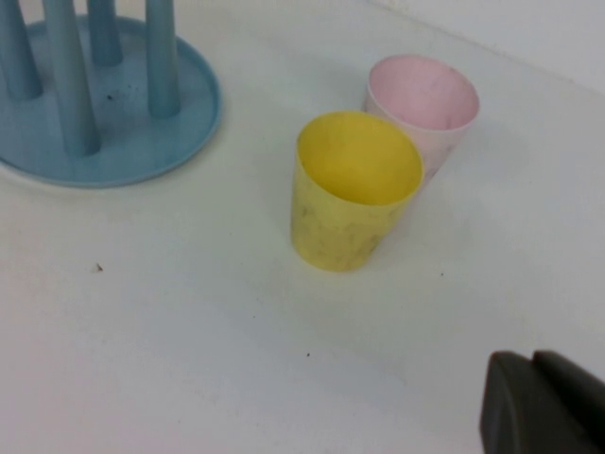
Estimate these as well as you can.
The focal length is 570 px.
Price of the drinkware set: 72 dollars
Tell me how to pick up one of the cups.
Grip it gently by the rim or sides

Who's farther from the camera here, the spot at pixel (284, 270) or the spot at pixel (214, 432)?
the spot at pixel (284, 270)

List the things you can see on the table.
Two cups and a round blue stand with upright posts

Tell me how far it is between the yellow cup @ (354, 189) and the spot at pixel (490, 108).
8.2 in

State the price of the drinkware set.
72 dollars

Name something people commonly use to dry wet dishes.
A dish towel

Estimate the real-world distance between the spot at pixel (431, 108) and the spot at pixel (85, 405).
11.8 in

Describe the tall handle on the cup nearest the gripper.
That cup has no visible handle; it is a plain tapered cup.

